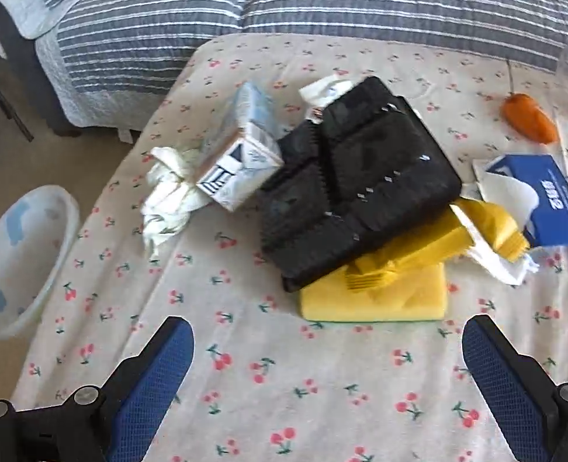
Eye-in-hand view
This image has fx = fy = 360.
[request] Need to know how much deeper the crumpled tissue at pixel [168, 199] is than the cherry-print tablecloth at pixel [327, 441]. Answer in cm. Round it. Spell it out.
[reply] four centimetres
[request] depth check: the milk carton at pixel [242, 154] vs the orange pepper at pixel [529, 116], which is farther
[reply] the orange pepper
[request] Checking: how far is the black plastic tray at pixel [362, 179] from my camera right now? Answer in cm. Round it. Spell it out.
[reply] seventeen centimetres
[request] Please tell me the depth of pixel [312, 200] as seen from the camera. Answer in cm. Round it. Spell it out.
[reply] eighteen centimetres
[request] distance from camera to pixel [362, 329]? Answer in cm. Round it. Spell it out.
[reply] twenty-one centimetres
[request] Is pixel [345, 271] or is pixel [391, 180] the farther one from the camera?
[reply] pixel [345, 271]
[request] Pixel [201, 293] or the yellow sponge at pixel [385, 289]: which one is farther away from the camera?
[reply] pixel [201, 293]
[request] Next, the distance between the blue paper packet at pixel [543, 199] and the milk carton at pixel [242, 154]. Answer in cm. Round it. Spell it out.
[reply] twenty-one centimetres
